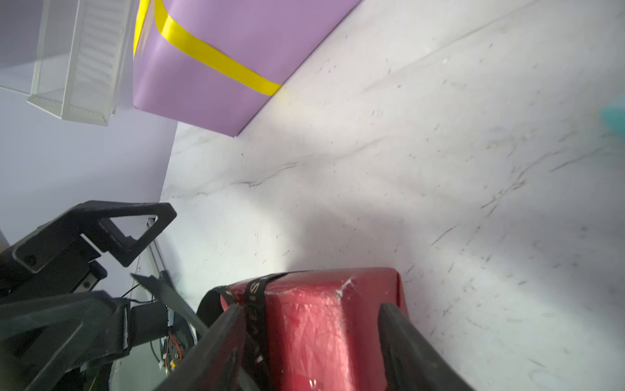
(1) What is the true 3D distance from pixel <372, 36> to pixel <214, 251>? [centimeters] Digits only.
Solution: 34.4
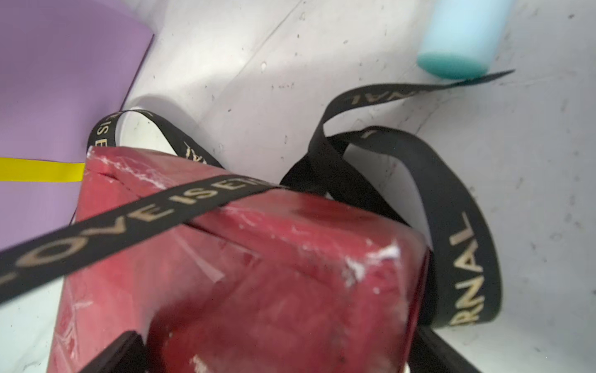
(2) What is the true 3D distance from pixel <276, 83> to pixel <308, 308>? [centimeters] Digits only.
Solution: 13.1
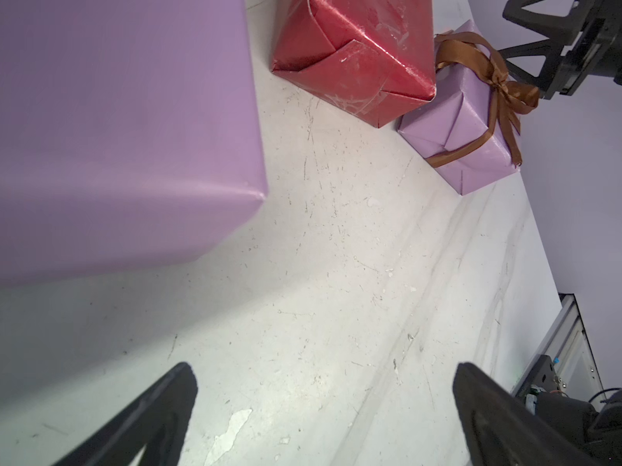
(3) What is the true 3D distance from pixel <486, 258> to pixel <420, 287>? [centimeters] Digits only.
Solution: 16.1
